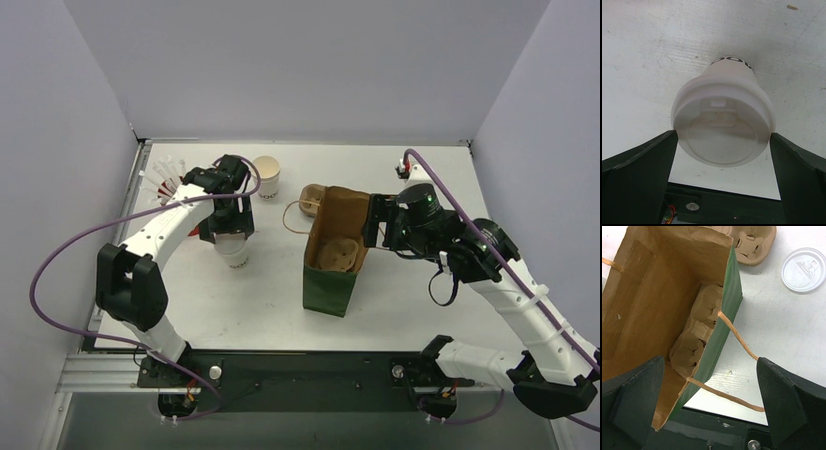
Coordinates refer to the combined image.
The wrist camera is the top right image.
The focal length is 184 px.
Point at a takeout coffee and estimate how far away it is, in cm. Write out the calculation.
Pixel: (723, 125)
Opposite edges: (679, 142), (765, 92)
Size in pixels = sqrt((765 - 679)^2 + (142 - 92)^2) = 99 px
Real size: about 8.3 cm
Depth = focal length * real size / size in pixels = 184 * 8.3 / 99 = 15.4 cm
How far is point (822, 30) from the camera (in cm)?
21.0
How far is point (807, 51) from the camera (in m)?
0.224
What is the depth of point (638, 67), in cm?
24.6
